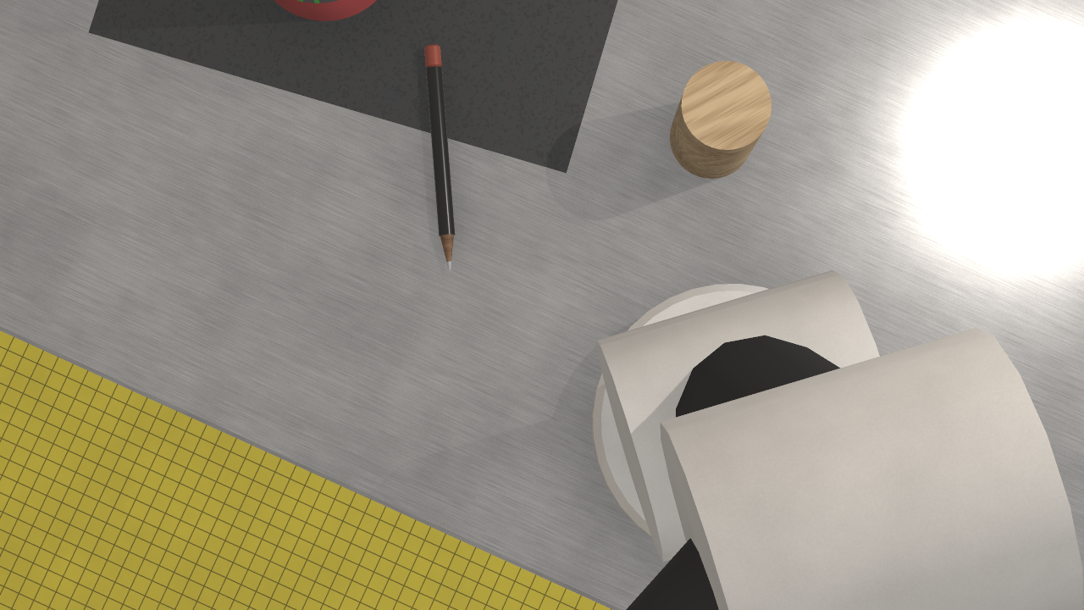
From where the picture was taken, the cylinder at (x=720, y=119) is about 1043 mm away.
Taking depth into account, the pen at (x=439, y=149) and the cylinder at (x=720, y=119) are 159 mm apart.
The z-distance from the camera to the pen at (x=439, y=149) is 1122 mm.
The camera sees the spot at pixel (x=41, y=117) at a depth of 1131 mm.
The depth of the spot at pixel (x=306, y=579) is 1806 mm.
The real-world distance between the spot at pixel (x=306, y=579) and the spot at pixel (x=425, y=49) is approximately 778 mm.
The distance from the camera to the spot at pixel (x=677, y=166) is 1130 mm.
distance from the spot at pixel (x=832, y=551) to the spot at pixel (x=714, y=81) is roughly 393 mm
